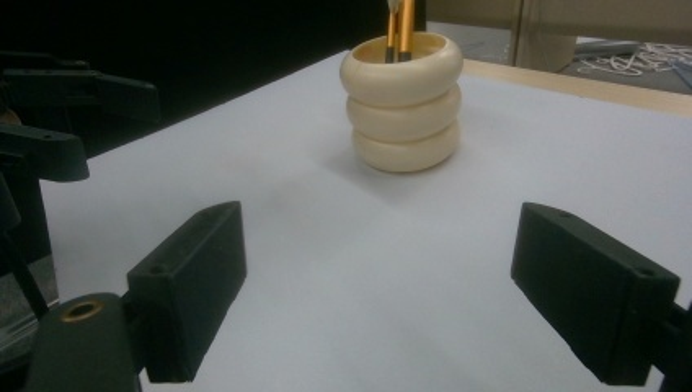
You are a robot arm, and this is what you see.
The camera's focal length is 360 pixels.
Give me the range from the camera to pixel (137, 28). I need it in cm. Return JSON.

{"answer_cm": 45.7}

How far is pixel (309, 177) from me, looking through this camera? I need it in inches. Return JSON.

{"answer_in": 13.5}

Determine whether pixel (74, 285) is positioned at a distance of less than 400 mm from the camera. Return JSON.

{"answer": true}

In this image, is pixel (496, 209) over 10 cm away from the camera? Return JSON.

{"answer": true}

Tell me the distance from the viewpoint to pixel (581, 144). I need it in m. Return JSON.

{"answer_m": 0.315}

